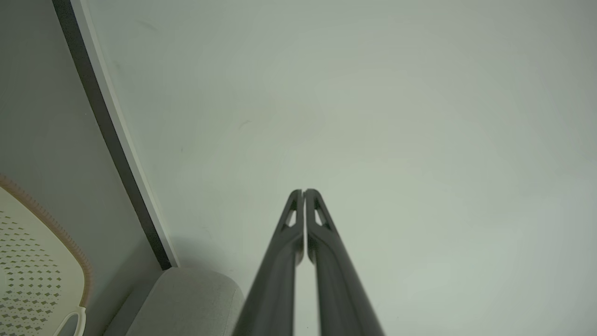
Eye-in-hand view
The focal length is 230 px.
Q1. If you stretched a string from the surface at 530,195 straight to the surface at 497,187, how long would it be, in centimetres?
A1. Around 11.2 centimetres

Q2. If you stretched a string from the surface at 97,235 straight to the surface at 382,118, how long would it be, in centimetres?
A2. Around 79.0 centimetres

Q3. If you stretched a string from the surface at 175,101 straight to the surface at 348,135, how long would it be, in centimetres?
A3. Around 43.6 centimetres

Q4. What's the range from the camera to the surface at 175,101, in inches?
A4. Around 21.4 inches

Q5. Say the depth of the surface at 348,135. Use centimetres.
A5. Around 58.6 centimetres

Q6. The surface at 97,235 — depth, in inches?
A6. Around 22.3 inches

